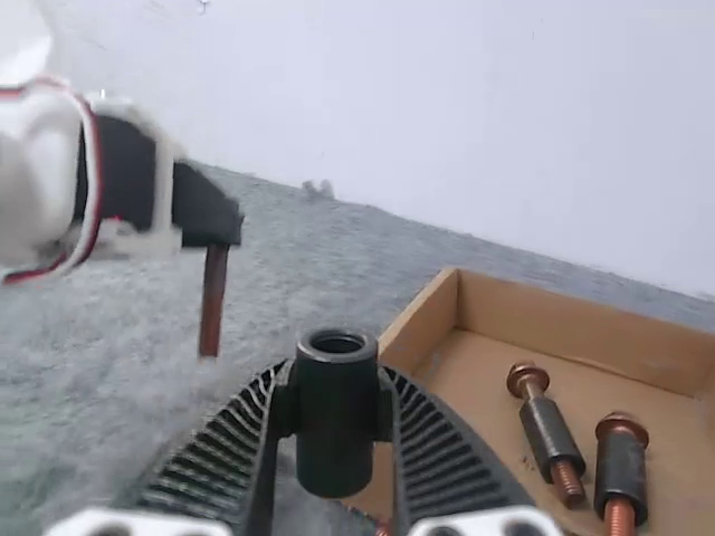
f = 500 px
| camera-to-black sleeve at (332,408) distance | 11.1 cm. |
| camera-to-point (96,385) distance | 23.9 cm. |
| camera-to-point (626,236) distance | 39.5 cm. |
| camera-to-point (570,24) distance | 36.5 cm. |
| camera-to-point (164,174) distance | 15.0 cm. |
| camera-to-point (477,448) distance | 9.0 cm. |
